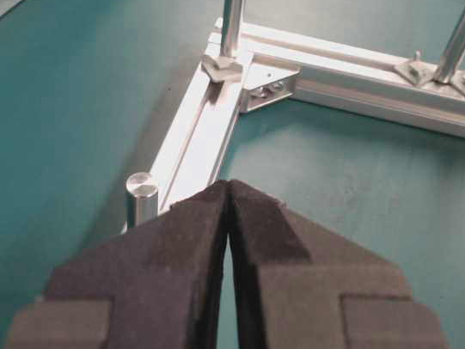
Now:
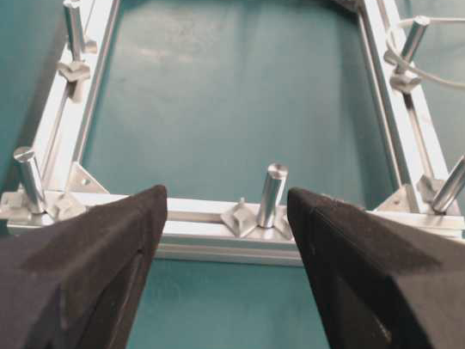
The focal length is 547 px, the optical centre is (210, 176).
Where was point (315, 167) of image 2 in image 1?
out of view
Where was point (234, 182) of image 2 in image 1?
out of view
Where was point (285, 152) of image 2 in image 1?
out of view
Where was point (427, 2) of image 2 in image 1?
out of view
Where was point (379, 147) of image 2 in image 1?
out of view
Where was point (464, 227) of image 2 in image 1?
out of view
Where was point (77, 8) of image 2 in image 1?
[152, 195]
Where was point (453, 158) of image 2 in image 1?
out of view
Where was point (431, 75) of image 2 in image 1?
out of view
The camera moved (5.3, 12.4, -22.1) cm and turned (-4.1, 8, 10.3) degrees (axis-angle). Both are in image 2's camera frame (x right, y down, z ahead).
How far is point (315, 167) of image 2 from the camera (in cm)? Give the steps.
Match in image 1: out of view, so can't triangulate
Depth ≈ 42.8 cm
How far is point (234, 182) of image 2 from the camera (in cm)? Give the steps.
Match in image 1: out of view, so can't triangulate
Depth ≈ 41.2 cm
